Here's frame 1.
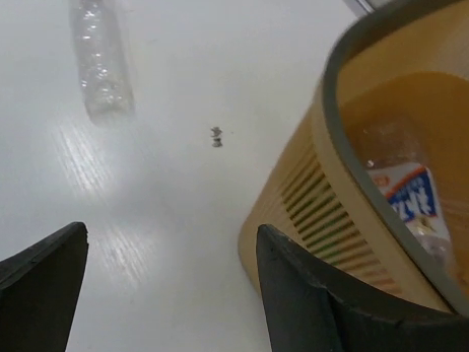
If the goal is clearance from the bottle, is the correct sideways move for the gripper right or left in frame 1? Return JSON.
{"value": "right"}
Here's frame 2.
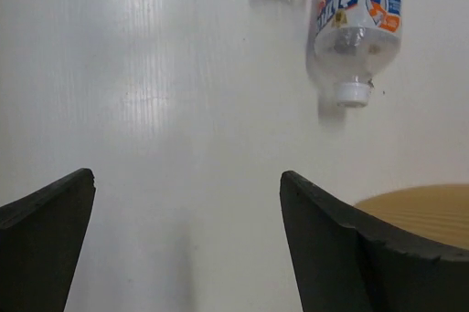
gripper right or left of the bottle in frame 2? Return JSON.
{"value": "left"}
